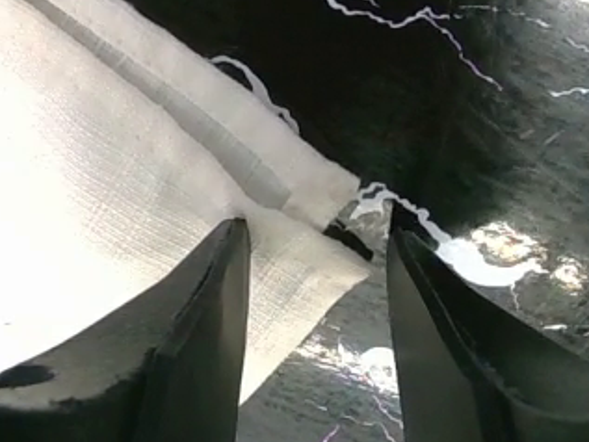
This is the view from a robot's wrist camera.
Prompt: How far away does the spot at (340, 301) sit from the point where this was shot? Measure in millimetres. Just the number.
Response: 162

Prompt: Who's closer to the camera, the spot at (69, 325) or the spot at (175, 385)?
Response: spot at (175, 385)

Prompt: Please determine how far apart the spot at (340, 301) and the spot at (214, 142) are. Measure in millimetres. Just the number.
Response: 46

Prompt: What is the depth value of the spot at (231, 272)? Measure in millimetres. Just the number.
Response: 128

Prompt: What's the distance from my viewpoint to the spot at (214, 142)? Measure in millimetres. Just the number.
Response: 145

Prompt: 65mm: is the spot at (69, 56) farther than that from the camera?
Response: Yep

